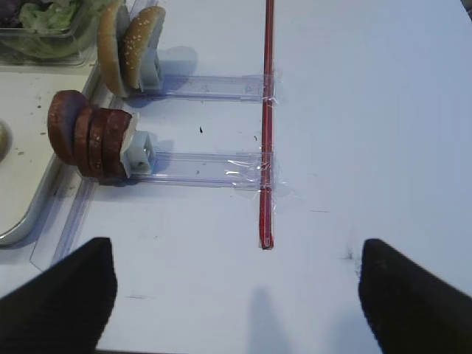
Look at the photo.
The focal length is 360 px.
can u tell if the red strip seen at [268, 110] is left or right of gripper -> right
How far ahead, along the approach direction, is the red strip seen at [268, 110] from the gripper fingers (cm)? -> 27.0 cm
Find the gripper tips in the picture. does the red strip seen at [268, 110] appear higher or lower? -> higher
